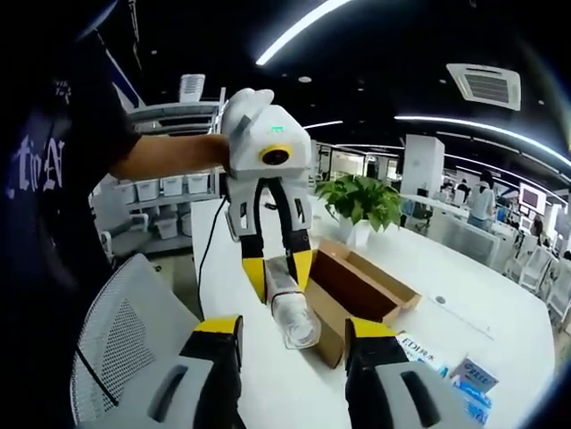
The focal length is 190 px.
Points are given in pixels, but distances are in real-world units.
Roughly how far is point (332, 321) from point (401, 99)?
417.6 cm

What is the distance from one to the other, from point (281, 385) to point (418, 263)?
2.311ft

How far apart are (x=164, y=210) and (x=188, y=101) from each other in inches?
66.05

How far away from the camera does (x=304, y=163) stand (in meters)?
0.170

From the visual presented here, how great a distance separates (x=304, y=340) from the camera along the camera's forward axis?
0.114 m

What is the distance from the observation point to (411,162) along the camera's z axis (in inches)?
183.73

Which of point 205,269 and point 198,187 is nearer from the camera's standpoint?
point 205,269

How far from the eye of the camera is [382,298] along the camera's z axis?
34.7 centimetres

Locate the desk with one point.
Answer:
(259, 393)

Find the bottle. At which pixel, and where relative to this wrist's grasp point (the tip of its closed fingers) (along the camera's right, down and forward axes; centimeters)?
[290,308], offset (-1.5, 0.3, 0.4)

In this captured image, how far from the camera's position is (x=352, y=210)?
25.64 inches

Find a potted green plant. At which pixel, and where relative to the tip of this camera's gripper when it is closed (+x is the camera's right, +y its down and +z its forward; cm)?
[361,201], offset (25.0, -16.8, 57.0)

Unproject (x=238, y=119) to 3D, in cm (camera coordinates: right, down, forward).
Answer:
(-4.7, -9.4, 13.4)

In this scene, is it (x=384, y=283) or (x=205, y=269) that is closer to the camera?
(x=384, y=283)

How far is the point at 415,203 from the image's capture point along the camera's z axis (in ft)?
12.872

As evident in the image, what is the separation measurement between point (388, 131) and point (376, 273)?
6.264 meters

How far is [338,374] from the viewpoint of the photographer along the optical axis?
259 mm

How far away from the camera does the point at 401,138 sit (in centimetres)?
490.1

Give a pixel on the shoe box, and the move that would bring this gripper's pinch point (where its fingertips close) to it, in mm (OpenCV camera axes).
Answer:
[357,290], offset (135, 86, 281)

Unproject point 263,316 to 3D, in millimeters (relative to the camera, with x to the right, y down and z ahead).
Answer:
(-71, 196, 392)

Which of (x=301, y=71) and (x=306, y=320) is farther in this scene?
(x=301, y=71)
